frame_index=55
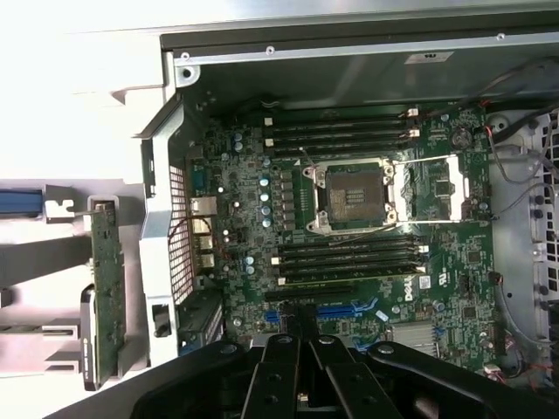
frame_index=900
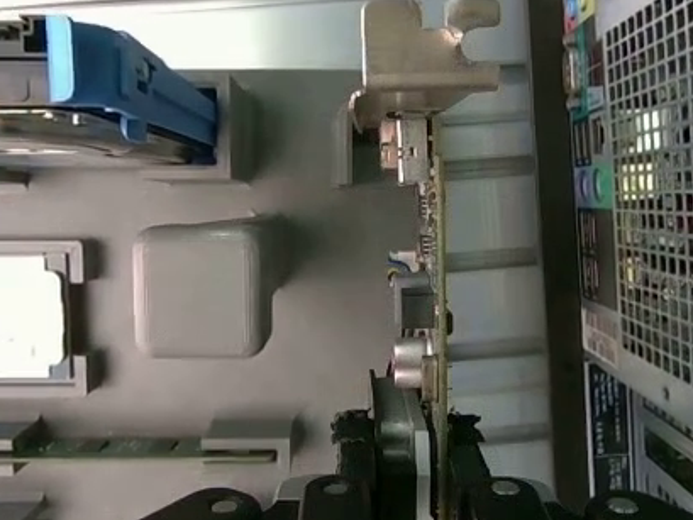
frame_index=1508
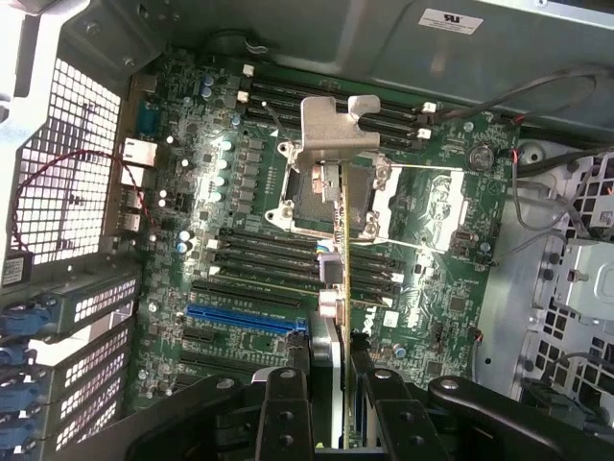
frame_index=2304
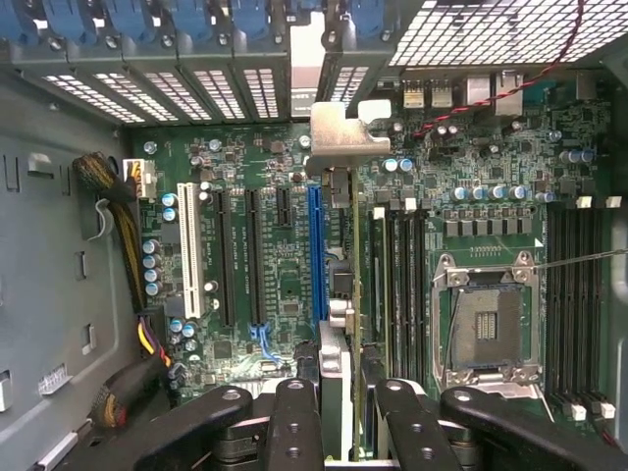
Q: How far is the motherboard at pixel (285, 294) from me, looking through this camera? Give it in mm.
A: 258 mm
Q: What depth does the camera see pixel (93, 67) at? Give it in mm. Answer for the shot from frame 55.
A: 200 mm
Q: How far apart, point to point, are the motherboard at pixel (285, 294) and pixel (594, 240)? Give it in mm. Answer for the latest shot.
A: 216 mm
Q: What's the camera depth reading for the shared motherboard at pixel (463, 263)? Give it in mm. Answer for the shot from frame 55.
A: 356 mm
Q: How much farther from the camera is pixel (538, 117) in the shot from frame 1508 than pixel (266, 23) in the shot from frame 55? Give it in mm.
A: 101 mm
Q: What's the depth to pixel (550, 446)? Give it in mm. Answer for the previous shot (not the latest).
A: 79 mm
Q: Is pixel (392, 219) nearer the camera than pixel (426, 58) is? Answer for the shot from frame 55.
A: no
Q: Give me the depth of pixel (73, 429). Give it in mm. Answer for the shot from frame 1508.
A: 240 mm
